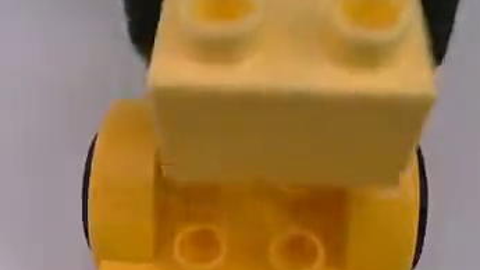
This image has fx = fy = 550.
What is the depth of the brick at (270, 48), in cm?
6.4
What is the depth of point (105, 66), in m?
0.150
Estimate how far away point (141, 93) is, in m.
0.144
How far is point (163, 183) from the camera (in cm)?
9.5
